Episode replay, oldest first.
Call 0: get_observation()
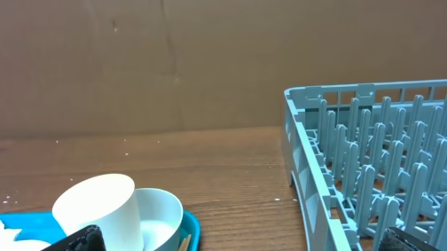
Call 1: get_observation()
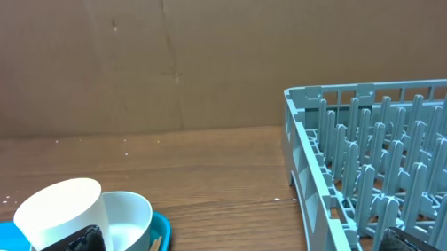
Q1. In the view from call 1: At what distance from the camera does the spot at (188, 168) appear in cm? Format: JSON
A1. {"result_cm": 51}

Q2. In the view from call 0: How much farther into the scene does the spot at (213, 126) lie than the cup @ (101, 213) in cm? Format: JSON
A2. {"result_cm": 38}

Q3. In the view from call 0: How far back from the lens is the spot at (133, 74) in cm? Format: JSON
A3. {"result_cm": 62}

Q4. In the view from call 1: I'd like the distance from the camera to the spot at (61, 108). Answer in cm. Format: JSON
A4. {"result_cm": 66}

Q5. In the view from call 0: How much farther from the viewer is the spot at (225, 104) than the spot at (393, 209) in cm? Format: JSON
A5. {"result_cm": 40}

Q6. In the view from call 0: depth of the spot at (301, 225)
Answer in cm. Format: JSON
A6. {"result_cm": 35}

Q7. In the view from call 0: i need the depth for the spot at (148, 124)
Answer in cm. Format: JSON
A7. {"result_cm": 66}

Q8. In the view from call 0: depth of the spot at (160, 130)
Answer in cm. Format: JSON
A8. {"result_cm": 66}

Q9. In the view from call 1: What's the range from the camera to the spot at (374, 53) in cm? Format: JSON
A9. {"result_cm": 56}

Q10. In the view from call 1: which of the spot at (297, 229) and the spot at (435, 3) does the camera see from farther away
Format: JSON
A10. {"result": "spot at (435, 3)"}

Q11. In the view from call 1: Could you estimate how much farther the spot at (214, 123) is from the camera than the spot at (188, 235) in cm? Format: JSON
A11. {"result_cm": 29}

